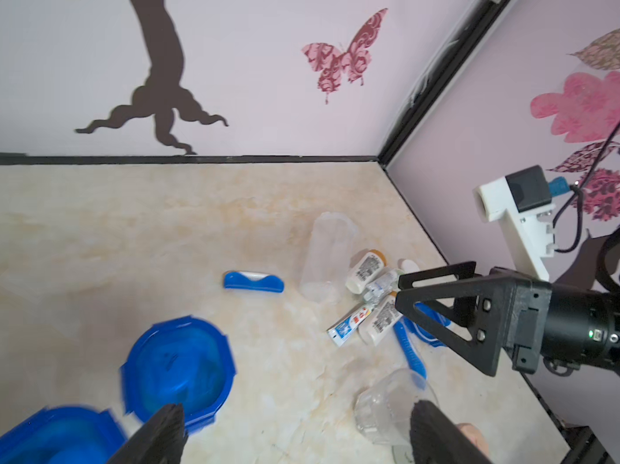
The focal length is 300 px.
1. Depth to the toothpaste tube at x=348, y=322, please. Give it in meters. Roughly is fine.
Roughly 0.50 meters.
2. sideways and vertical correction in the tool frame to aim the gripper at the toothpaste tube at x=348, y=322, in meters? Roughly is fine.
Right 0.09 meters; down 0.23 meters.
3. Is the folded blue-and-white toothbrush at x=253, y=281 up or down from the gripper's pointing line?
Down.
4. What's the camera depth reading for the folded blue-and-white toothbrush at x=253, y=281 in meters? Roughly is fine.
Roughly 0.47 meters.
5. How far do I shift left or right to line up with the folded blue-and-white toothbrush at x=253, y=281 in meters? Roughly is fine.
Left 0.07 meters.
